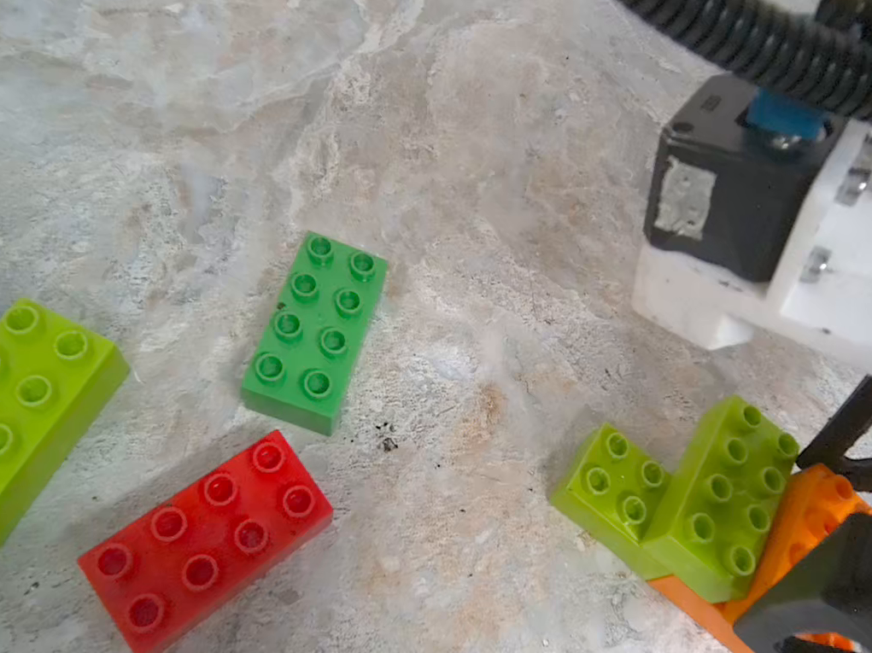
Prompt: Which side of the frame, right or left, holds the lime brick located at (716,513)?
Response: right

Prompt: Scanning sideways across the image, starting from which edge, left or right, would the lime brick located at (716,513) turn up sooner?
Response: right

